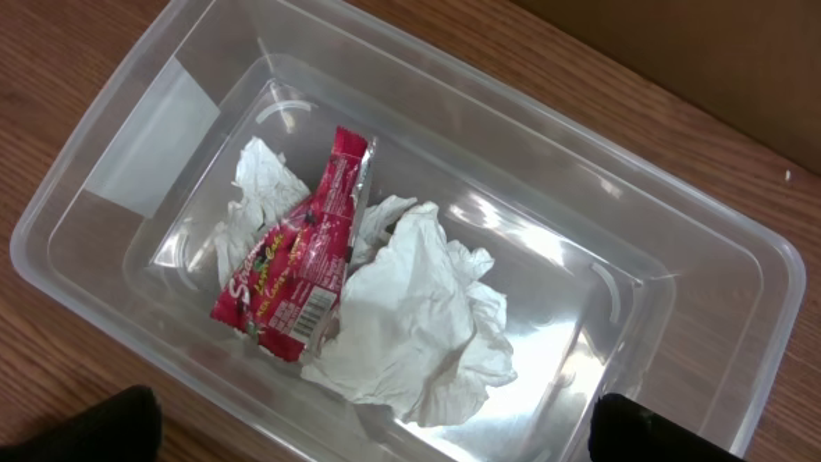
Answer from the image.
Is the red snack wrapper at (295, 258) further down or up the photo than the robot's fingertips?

The red snack wrapper at (295, 258) is further up in the photo.

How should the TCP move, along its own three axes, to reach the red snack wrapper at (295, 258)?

Move 1.9 inches to the left, 1.9 inches down and 6.6 inches forward.

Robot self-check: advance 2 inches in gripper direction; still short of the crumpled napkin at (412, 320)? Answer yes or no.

Yes

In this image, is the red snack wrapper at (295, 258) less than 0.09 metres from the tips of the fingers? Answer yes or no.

No

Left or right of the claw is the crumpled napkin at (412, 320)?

I'd say right.

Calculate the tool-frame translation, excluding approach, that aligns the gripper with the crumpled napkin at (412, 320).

The sideways and vertical offset from the gripper's axis to the crumpled napkin at (412, 320) is 0.8 inches to the right and 3.2 inches down.

